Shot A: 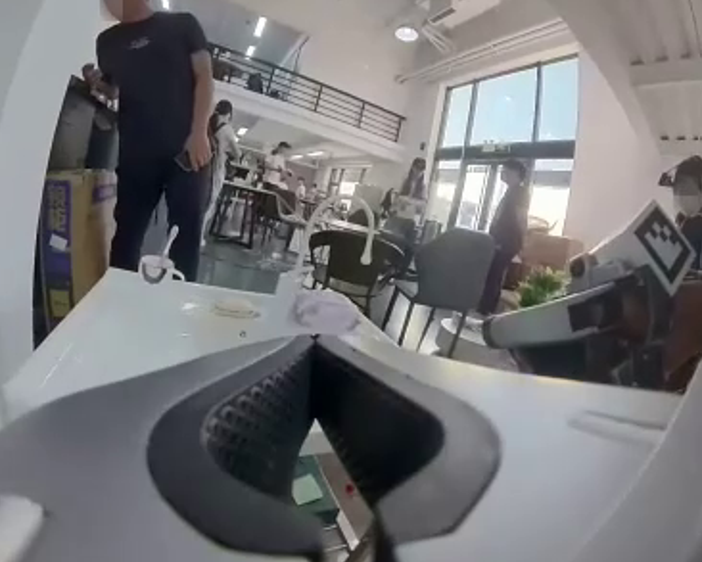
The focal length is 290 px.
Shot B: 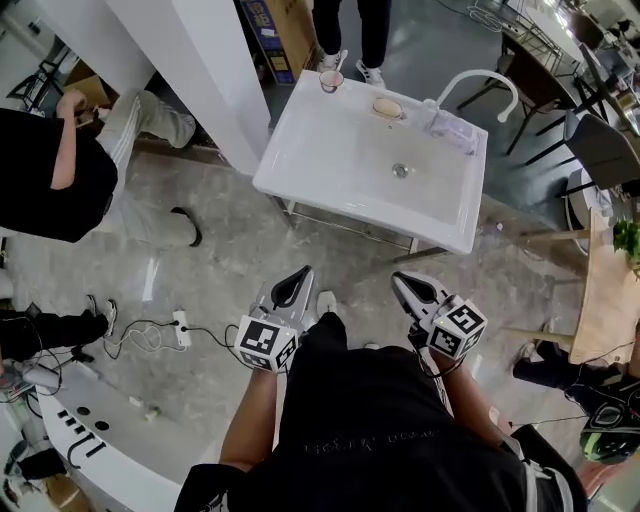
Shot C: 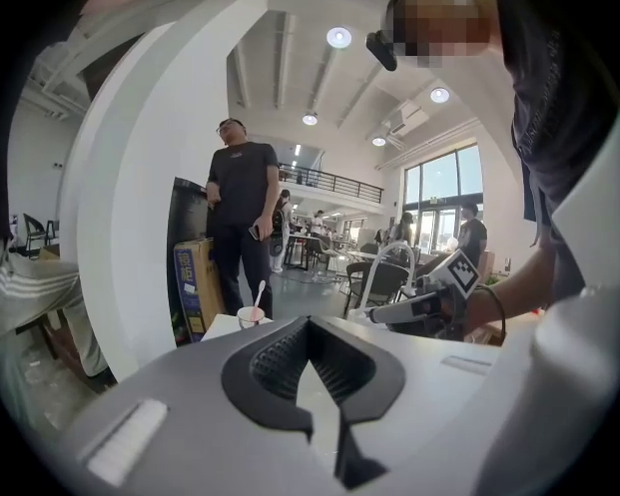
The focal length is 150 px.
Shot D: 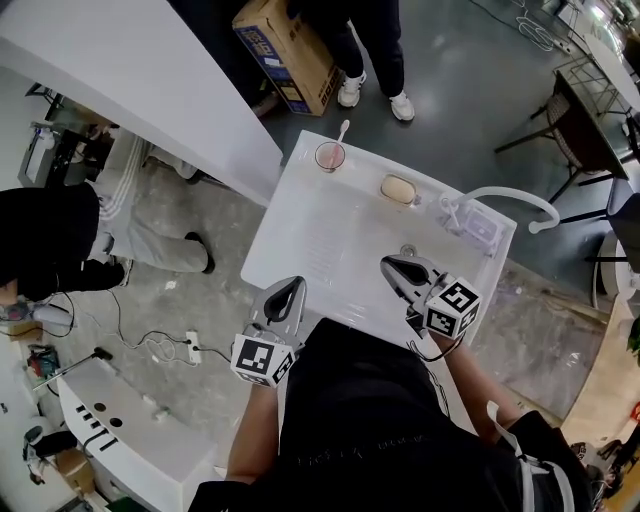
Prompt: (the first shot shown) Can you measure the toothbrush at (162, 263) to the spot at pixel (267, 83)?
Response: around 6.08 meters

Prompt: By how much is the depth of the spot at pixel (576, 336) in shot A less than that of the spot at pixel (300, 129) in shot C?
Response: 4.69 meters

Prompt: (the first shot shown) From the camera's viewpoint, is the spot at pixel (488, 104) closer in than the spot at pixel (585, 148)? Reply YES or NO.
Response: NO

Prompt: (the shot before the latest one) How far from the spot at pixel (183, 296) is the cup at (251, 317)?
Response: around 0.63 meters

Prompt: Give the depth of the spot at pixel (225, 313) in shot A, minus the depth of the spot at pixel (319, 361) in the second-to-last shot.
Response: 0.55 meters

